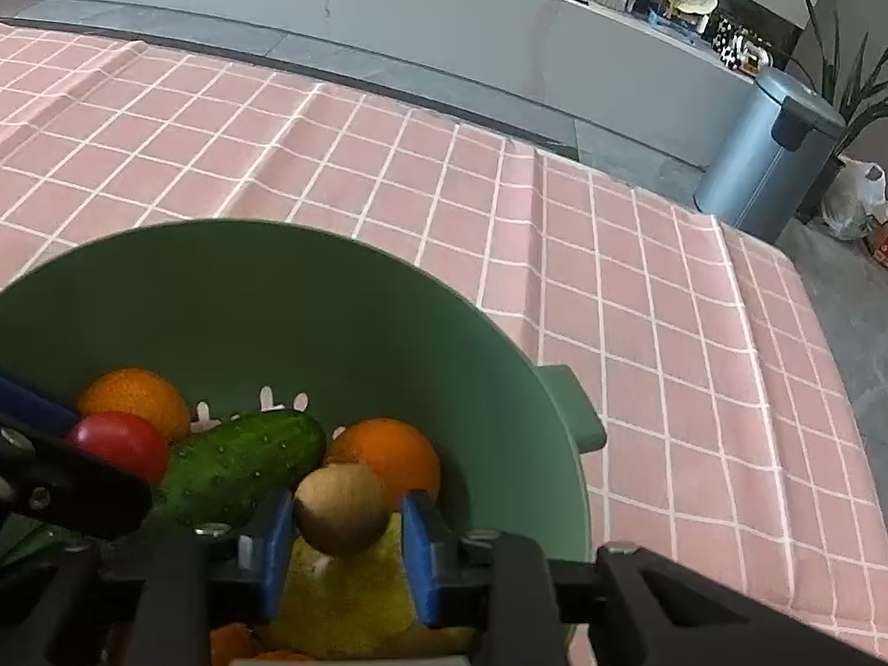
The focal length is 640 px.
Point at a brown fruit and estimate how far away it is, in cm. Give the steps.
Pixel: (340, 509)
Edges: (320, 468), (364, 550)
Apparent size = √((364 - 320)² + (550 - 468)²) = 93 px
Actual size ≈ 2.3 cm
Distance = focal length · actual size / apparent size = 640 · 2.3 / 93 = 15.8 cm
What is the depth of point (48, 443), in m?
0.120
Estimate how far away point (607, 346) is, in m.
0.336
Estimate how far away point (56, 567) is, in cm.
8.8
